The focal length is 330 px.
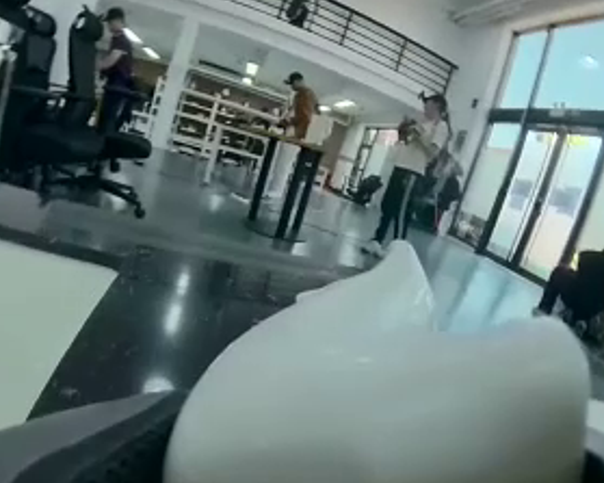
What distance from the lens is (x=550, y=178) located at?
4.18m

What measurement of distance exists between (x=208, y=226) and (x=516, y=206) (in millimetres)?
4890

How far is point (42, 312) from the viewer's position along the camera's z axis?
0.598 feet

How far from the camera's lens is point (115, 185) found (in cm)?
204.2

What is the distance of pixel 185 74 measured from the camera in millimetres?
4961

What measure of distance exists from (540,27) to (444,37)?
1974 mm

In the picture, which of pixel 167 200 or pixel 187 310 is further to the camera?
pixel 167 200

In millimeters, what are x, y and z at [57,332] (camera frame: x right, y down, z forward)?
(-146, 54, 172)

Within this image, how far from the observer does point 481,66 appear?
5262 mm

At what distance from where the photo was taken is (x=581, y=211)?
366.3 cm

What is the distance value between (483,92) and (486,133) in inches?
31.19

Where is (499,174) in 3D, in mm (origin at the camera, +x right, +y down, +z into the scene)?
(3474, -1193, 5092)

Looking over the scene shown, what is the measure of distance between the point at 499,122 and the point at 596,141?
194.0 centimetres

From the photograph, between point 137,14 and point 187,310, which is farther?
point 137,14

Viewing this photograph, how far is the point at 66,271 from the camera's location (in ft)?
0.78

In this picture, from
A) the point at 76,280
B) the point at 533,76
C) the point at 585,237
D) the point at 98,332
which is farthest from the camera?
the point at 533,76

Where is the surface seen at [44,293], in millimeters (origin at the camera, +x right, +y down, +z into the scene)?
(-180, 37, 201)

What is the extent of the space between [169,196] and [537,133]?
5473 mm

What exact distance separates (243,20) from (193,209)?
4.09 m

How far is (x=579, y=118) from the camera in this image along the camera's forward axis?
3673mm

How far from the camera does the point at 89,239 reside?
28.6 centimetres

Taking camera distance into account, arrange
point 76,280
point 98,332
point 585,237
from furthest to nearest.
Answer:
point 585,237
point 76,280
point 98,332

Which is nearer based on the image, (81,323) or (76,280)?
(81,323)
